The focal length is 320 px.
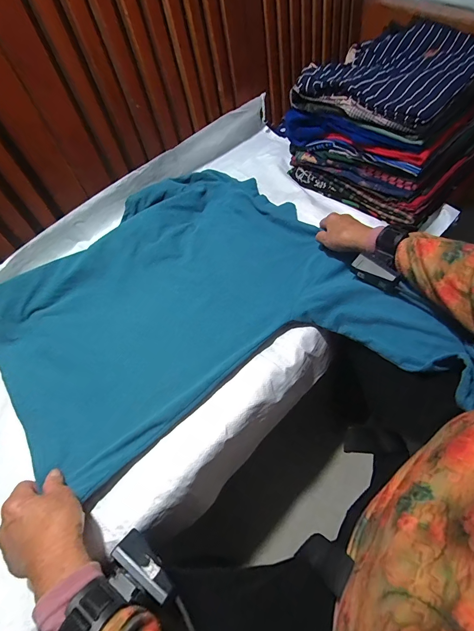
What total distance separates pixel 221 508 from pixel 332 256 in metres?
0.634

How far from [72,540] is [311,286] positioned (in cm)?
44.8

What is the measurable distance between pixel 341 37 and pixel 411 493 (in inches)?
45.37

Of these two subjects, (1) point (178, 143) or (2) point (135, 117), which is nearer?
(2) point (135, 117)

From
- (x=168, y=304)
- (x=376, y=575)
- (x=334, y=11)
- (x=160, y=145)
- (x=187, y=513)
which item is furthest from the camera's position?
(x=334, y=11)

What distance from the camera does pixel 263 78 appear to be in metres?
0.778

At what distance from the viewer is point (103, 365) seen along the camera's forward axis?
52.1 centimetres

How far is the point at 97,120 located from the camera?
574mm

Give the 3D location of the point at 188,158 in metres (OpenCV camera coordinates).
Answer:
(-0.112, -0.369, 0.733)

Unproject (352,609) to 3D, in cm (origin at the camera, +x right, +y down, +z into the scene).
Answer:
(7.5, 19.0, 21.8)

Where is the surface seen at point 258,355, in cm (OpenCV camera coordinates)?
(3.5, 6.2, 51.0)

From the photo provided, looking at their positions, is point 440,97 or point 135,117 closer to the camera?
point 440,97

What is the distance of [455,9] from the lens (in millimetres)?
827

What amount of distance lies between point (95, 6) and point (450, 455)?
2.466 feet

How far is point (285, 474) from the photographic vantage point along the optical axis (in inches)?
33.33

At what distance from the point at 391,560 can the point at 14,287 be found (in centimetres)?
61.9

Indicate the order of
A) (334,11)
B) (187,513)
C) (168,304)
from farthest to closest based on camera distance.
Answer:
1. (334,11)
2. (168,304)
3. (187,513)

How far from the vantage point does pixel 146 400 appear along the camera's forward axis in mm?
478

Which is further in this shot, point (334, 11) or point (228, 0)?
point (334, 11)

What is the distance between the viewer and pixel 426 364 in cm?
41.2

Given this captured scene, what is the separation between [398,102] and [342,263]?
29.3cm

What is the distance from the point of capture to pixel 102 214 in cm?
65.6

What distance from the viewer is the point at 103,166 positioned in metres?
0.616
